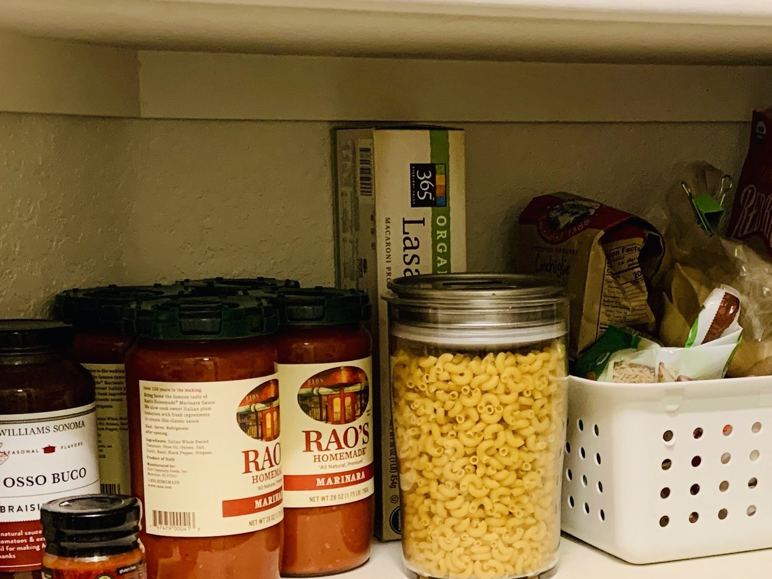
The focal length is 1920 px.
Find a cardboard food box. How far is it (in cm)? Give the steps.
Pixel: (394, 248)
Edge pixels: (382, 540), (402, 128)
Apparent size = sqrt((402 - 382)^2 + (540 - 128)^2) = 412 px
Physical size ≈ 28.6 cm
Distance from the camera = focal length * physical size / apparent size = 1920 * 28.6 / 412 = 133.3 cm
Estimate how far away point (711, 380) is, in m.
1.294
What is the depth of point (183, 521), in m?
1.178
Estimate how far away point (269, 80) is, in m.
1.380
